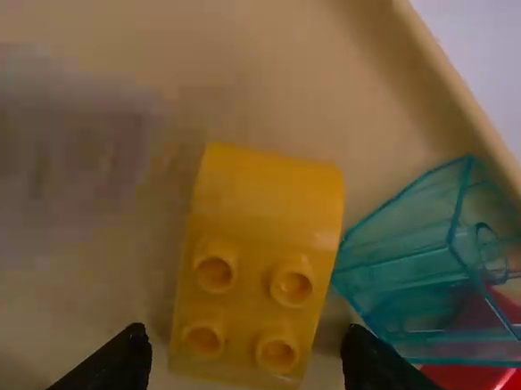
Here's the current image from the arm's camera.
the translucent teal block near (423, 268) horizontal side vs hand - right
